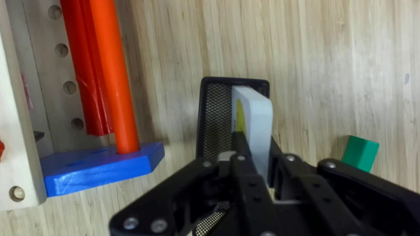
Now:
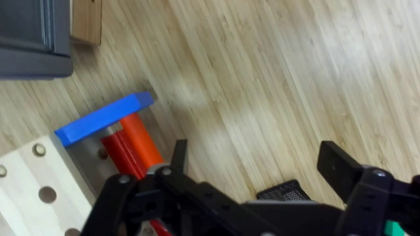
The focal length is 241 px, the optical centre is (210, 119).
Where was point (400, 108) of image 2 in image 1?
[407, 36]
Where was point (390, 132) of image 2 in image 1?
[387, 63]
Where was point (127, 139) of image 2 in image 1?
out of view
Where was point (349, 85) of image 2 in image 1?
out of view
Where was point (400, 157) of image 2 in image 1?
[389, 97]
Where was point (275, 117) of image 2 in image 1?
out of view
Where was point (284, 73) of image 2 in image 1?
out of view
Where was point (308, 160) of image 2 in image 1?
[284, 65]
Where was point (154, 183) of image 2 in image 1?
on the gripper
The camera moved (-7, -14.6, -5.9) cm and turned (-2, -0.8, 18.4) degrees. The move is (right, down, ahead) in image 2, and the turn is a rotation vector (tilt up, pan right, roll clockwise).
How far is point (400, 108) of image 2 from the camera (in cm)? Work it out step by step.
In image 1: (407, 36)
Lens distortion: small
Corrected for the turn = (407, 36) rotated by (2, 0.8, -18.4) degrees = (377, -35)
Shift in y = -35 − 108 = -143 px
Pixels from centre = -35 − 119 = -154 px
Depth = (focal length × move down − pixels from centre × move ahead) / shift = (241 × (-14.6) − (-154) × (-5.9)) / (-143) = (-3518.6 − 908.6) / (-143) = -4427.2 / (-143) = 31.0 cm
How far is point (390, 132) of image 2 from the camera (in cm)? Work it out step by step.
In image 1: (387, 63)
Lens distortion: small
Corrected for the turn = (387, 63) rotated by (2, 0.8, -18.4) degrees = (366, -1)
Shift in y = -1 − 132 = -133 px
Pixels from centre = -1 − 119 = -120 px
Depth = (focal length × move down − pixels from centre × move ahead) / shift = (241 × (-14.6) − (-120) × (-5.9)) / (-133) = (-3518.6 − 708) / (-133) = -4226.6 / (-133) = 31.8 cm
